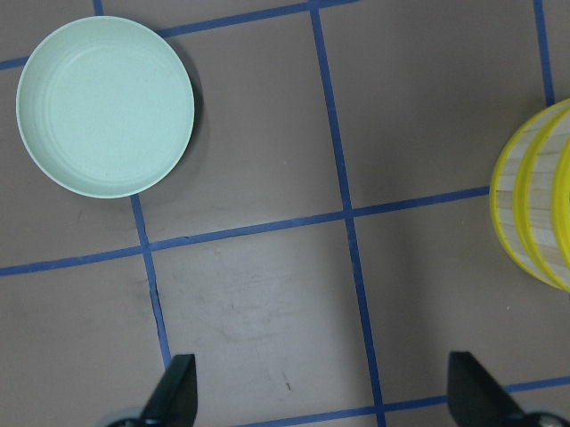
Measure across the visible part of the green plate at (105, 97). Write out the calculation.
Actual size ≈ 19.6 cm
Edge pixels: (16, 107), (193, 107)
Apparent size = 193 − 16 = 177 px
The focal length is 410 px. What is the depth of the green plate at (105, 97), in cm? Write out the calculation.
Depth = focal length × actual size ÷ apparent size = 410 × 19.6 ÷ 177 = 45.4 cm
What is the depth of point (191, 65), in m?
0.469
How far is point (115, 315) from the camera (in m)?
0.494
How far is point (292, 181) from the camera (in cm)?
47.5
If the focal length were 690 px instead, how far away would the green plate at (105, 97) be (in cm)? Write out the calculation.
Depth = focal length × actual size ÷ apparent size = 690 × 19.6 ÷ 177 = 76.4 cm
